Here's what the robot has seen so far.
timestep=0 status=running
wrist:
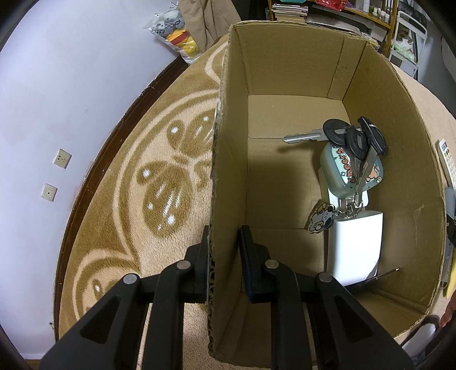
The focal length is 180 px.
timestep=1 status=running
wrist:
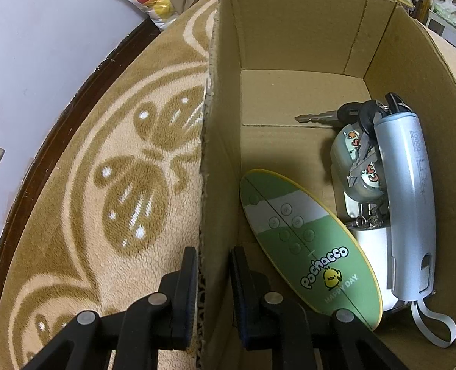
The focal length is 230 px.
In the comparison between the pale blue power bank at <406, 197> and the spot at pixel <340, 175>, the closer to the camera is the pale blue power bank at <406, 197>.
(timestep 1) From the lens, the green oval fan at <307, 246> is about six inches away.
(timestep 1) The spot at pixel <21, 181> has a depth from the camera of twenty-eight inches.
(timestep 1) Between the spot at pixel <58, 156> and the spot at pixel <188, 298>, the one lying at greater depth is the spot at pixel <58, 156>.
